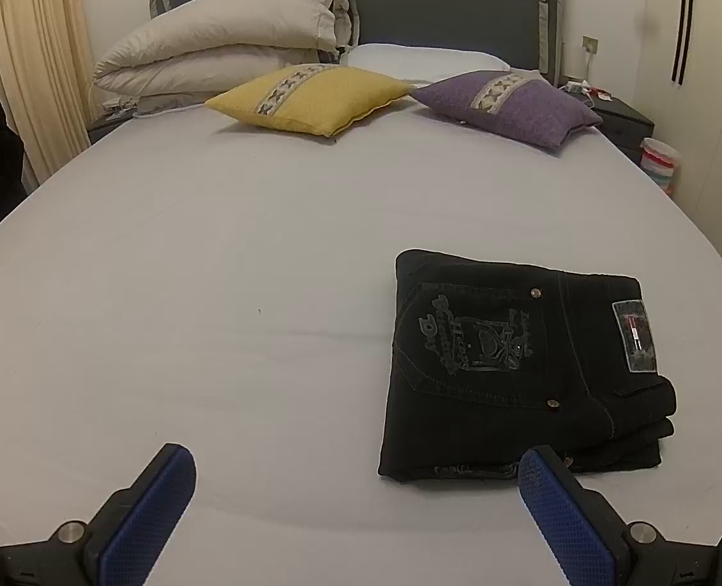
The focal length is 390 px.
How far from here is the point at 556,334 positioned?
321mm

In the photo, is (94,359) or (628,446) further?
(94,359)

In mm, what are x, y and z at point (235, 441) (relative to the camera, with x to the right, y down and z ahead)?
(-100, 116, 289)

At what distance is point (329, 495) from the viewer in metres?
0.255

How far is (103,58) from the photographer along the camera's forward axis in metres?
1.126

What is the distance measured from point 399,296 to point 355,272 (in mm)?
94

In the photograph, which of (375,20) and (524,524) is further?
(375,20)

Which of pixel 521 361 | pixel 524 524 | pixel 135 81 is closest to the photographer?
pixel 524 524

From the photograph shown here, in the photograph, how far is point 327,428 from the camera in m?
0.298

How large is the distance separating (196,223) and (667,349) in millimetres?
651

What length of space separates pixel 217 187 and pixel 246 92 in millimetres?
373

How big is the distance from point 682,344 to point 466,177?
1.421 ft

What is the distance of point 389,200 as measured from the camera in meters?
0.578

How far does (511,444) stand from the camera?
245 millimetres

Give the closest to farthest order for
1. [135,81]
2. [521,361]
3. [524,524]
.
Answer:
[524,524] < [521,361] < [135,81]

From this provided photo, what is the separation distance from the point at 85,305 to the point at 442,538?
0.491 meters

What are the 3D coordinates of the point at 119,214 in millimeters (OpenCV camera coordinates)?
(-439, -157, 624)

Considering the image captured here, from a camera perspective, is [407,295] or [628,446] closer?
[628,446]

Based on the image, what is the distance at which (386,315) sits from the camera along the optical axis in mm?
394

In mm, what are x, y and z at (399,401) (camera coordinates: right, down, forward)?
(28, 78, 279)

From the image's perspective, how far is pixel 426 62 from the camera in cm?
134.2

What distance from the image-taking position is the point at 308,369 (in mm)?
345

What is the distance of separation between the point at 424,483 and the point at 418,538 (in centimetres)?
4.3
